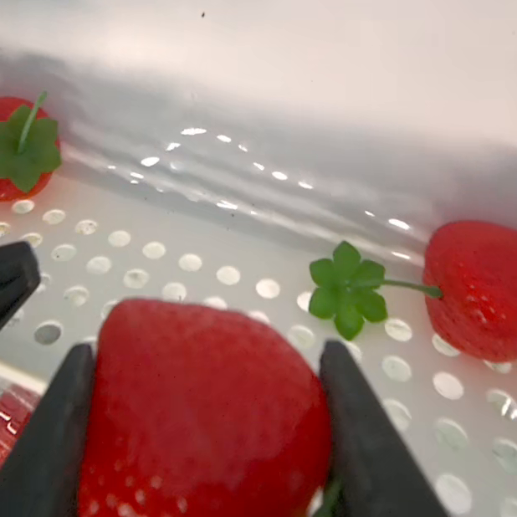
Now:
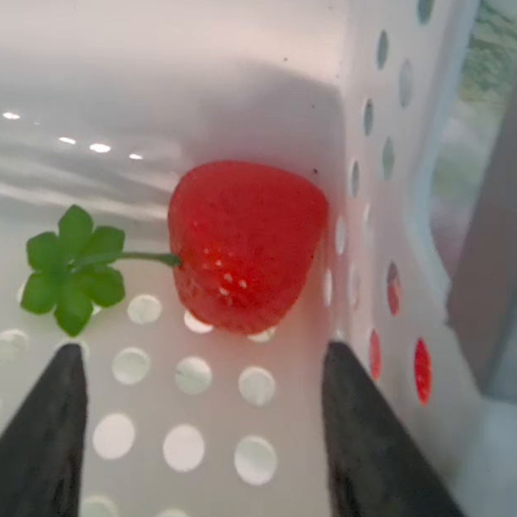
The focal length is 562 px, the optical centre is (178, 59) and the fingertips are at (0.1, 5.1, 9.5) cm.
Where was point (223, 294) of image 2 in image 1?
[484, 323]
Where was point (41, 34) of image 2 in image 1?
[331, 107]
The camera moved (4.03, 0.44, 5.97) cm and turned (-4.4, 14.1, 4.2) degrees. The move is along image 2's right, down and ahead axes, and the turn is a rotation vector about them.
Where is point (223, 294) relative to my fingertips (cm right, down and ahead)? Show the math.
In image 1: (484, 323)
Lens distortion: small
Corrected for the turn = (484, 323) rotated by (4.4, -14.1, -4.2) degrees = (331, 235)
Shift in x = 331 − 223 = 108 px
Pixels from centre = 331 − 178 = 153 px
Depth = (focal length × move right − pixels from centre × move ahead) ÷ shift = (562 × 4.03 − 153 × 5.97) ÷ 108 = (2264.86 − 913.41) ÷ 108 = 1351.45 ÷ 108 = 12.5 cm
Right of the camera ≈ 1.0 cm
Down from the camera ≈ 4.9 cm
From the fingertips = (right, down, depth) − fingertips = (1.0, 4.9, 12.5) − (0.1, 5.1, 9.5) = (0.9, -0.2, 3.0) cm
Between the fingers? no
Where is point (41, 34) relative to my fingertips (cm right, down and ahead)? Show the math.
In image 1: (331, 107)
Lens distortion: small
Corrected for the turn = (331, 107) rotated by (4.4, -14.1, -4.2) degrees = (190, 57)
Shift in x = 190 − 41 = 149 px
Pixels from centre = 190 − 178 = 12 px
Depth = (focal length × move right − pixels from centre × move ahead) ÷ shift = (562 × 4.03 − 12 × 5.97) ÷ 149 = (2264.86 − 71.64) ÷ 149 = 2193.22 ÷ 149 = 14.7 cm
Right of the camera = (x − centre x) × depth ÷ focal length = (41 − 178) × 14.7 ÷ 562 = -3.6 cm
Down from the camera = (y − centre y) × depth ÷ focal length = (34 − 59) × 14.7 ÷ 562 = -0.7 cm
From the fingertips = (right, down, depth) − fingertips = (-3.6, -0.7, 14.7) − (0.1, 5.1, 9.5) = (-3.7, -5.8, 5.2) cm
Between the fingers? no
